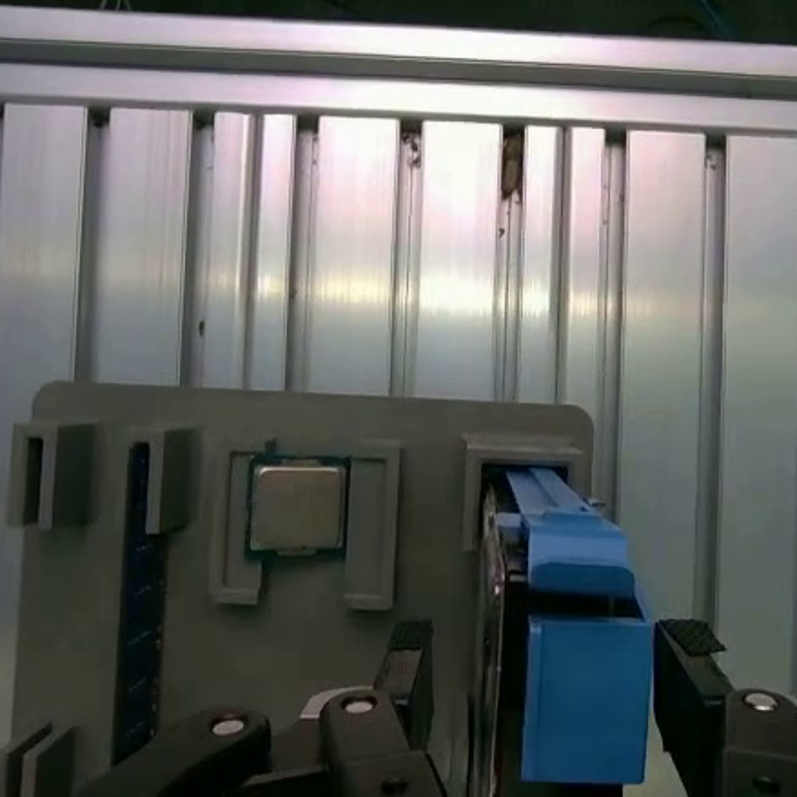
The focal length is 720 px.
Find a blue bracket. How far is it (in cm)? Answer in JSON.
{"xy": [590, 661], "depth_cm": 11.6}
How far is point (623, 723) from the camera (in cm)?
11.6
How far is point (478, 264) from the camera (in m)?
0.279
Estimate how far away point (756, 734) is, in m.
0.101
